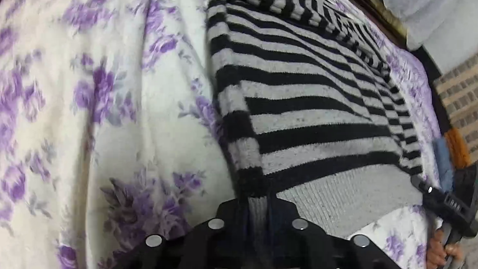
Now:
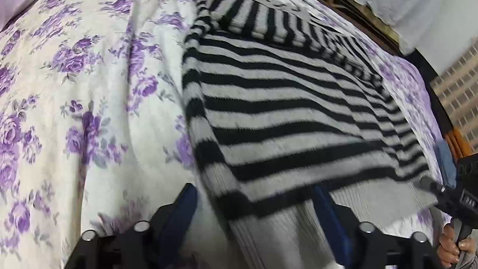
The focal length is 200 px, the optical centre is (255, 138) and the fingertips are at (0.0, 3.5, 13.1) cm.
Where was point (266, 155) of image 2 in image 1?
[284, 126]
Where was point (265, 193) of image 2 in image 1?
[281, 165]
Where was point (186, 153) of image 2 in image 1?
[204, 114]
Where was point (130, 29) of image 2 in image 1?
out of view
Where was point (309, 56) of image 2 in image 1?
[323, 36]
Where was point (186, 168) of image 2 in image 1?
[203, 130]
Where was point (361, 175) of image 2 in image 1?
[370, 157]
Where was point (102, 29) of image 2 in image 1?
out of view
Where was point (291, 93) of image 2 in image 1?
[308, 68]
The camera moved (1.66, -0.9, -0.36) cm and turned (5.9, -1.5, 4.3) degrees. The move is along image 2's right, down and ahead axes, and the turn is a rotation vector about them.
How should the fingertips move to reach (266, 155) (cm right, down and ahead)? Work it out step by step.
Match in image 1: (284, 126)
Lens distortion: small
With the camera's turn undone = (284, 126) rotated by (-5.9, 1.5, -4.3) degrees = (289, 144)
Parallax in x = 289 - 266 = 23 px
Pixels from centre = 289 - 255 = 34 px
Depth = (focal length * move right - pixels from centre * move ahead) / parallax = (200 * 1.66 - 34 * (-0.36)) / 23 = (332 - (-12.24)) / 23 = 344.24 / 23 = 15.0 cm
Right of the camera = (x - centre x) * depth / focal length = (266 - 255) * 15.0 / 200 = 0.8 cm
Down from the camera = (y - centre y) * depth / focal length = (155 - 138) * 15.0 / 200 = 1.3 cm
From the fingertips = (right, down, depth) - fingertips = (0.8, 1.3, 15.0) - (0.0, 3.5, 13.1) = (0.8, -2.2, 1.9) cm
Would the fingertips close on that exact spot? no
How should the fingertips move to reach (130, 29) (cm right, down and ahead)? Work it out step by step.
Match in image 1: out of view, so can't triangulate
Depth: about 14.0 cm
Right of the camera: about -11.8 cm
Down from the camera: about -10.2 cm
From the fingertips = (right, down, depth) - fingertips = (-11.8, -10.2, 14.0) - (0.0, 3.5, 13.1) = (-11.8, -13.7, 0.9) cm
Would the fingertips close on that exact spot? no
